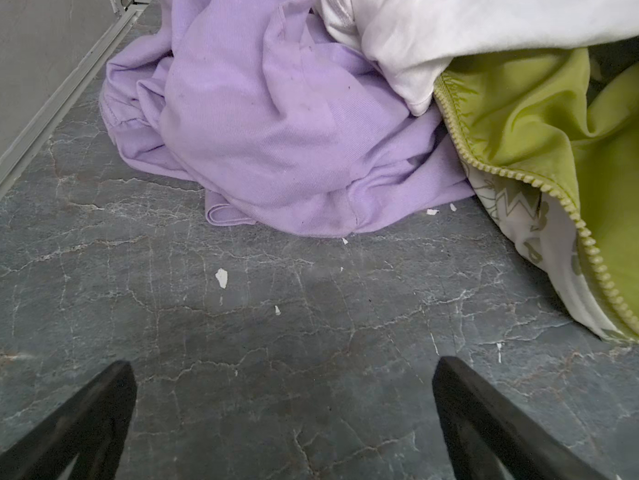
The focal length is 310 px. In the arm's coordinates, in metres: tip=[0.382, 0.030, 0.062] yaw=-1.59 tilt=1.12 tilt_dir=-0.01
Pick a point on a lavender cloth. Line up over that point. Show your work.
Lavender cloth: at (241, 104)
Spot straight below the gripper: (283, 409)
Error right in the image ≈ -0.020 m
Error up in the image ≈ 0.124 m
Image right, in the arm's axes = (cos(yaw), sin(yaw)) = (cos(-1.59), sin(-1.59)) = (-0.019, -1.000)
Image up, in the arm's axes = (-sin(yaw), cos(yaw)) = (1.000, -0.019)
Move = error right * image right + error up * image up = -0.020 * (-0.019, -1.000) + 0.124 * (1.000, -0.019) = (0.124, 0.018) m
Goal = tip + move = (0.382, 0.030) + (0.124, 0.018) = (0.506, 0.048) m
Length of the move = sqrt(0.124^2 + 0.018^2) = 0.125 m
Lined up before moving (within 0.02 m)? 0.125 >= 0.02, so no
